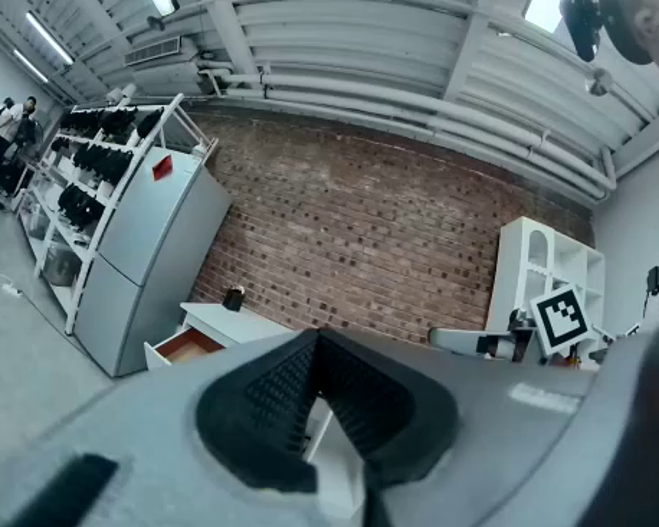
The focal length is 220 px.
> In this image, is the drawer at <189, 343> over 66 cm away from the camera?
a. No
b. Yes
b. Yes
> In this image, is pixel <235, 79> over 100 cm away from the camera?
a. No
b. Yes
b. Yes
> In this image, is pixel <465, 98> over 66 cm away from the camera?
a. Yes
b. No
a. Yes
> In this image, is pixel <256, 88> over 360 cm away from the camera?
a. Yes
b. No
b. No
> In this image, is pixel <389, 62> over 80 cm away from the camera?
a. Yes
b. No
a. Yes
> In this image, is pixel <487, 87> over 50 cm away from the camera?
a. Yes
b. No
a. Yes
